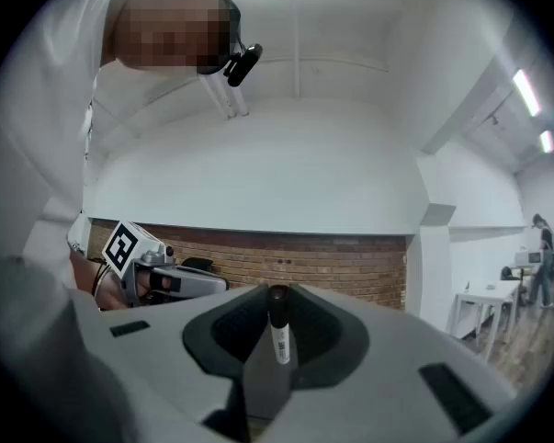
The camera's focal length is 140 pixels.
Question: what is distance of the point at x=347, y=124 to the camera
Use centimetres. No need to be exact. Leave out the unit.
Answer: 119

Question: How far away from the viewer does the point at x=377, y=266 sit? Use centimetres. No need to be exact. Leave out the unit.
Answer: 99

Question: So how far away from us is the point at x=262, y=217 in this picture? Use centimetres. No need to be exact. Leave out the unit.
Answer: 108

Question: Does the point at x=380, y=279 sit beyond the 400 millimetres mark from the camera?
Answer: yes

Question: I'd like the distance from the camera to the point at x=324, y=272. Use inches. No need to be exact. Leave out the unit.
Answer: 41

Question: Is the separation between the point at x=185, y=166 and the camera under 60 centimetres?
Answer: no

